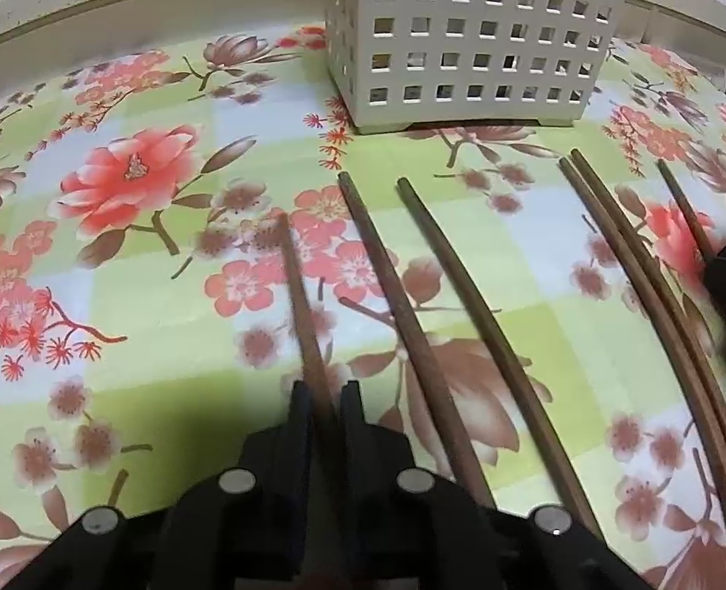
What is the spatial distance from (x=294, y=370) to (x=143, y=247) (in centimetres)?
8.4

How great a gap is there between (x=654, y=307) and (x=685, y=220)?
82 millimetres

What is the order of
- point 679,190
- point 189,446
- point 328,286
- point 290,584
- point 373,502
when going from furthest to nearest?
point 679,190, point 328,286, point 189,446, point 290,584, point 373,502

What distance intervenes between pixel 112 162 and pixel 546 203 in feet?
0.708

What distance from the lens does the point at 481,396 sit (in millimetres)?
137

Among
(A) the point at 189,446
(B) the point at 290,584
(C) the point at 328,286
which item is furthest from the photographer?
(C) the point at 328,286

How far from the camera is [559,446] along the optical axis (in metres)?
0.126

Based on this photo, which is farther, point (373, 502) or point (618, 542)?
point (618, 542)

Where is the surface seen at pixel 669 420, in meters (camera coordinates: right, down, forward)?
(0.116, 0.047, 0.133)

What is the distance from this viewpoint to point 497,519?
0.076 meters

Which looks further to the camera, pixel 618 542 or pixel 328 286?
pixel 328 286

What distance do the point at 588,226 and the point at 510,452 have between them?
116 mm

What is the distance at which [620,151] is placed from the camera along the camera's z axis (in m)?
0.228

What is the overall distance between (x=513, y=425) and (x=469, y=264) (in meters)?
0.065

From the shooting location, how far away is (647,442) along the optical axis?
129 mm

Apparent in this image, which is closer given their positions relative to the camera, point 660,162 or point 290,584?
point 290,584

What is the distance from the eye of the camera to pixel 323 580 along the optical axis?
0.103 meters

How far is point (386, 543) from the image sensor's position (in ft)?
0.229

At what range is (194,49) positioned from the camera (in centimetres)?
27.1

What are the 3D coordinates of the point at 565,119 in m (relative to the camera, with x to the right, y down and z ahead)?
(0.123, -0.103, 0.231)

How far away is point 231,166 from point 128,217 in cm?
5.4

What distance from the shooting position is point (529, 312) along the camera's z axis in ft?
0.517

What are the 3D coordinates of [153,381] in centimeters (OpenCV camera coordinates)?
(-6.8, 2.9, 13.2)
